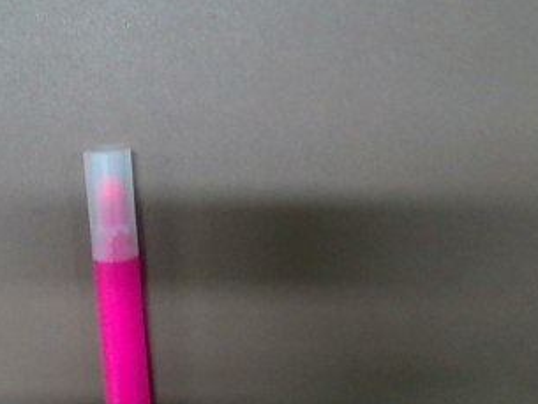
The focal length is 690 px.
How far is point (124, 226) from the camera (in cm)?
22.1
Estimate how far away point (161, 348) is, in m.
0.237
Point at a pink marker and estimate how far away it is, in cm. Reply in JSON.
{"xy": [127, 357], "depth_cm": 22.9}
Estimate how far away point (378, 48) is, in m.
0.211
